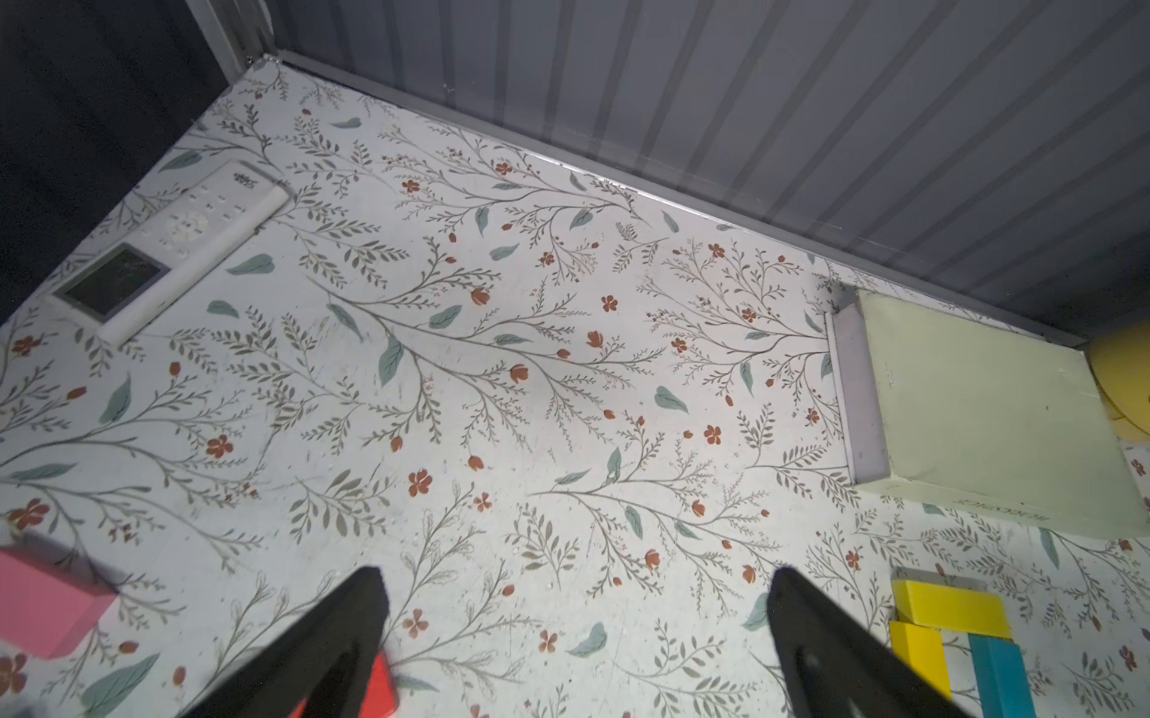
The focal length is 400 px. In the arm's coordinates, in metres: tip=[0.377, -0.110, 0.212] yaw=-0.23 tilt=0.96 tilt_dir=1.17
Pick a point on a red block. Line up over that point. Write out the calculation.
Red block: pixel (384, 687)
Where the gripper would land: (502, 581)
Gap right in the image ≈ -0.061 m
Gap up in the image ≈ -0.048 m
Image right, in the arm's axes = (cos(yaw), sin(yaw)) = (cos(-0.23), sin(-0.23)) = (0.974, -0.228)
Image up, in the arm's axes = (-sin(yaw), cos(yaw)) = (0.228, 0.974)
Move = gap right * image right + gap up * image up = -0.061 * (0.974, -0.228) + (-0.048) * (0.228, 0.974) = (-0.070, -0.033) m
New position = tip + move = (0.377, -0.110) + (-0.070, -0.033) = (0.307, -0.143) m
Length of the move = sqrt((-0.070)^2 + (-0.033)^2) = 0.077 m
Lined up before moving (within 0.02 m)? 0.077 >= 0.02, so no
